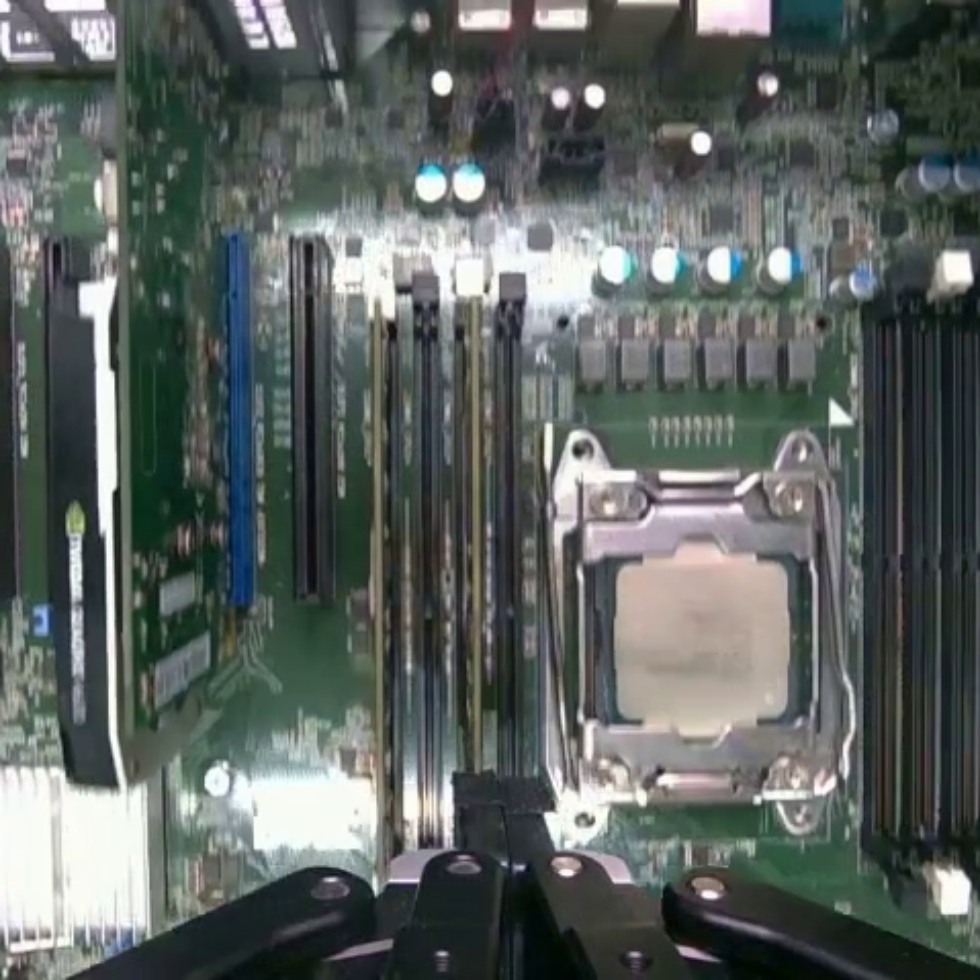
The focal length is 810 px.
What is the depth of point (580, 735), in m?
0.202
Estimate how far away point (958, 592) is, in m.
0.202
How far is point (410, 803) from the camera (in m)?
0.204
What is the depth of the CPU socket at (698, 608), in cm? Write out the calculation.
True size ≈ 8.3 cm
Opposite edges: (697, 472), (700, 801)
Size in the image = √((700 − 697)² + (801 − 472)²) = 329 px
Distance from the camera = focal length × true size ÷ size in the image = 810 × 8.3 ÷ 329 = 20.4 cm
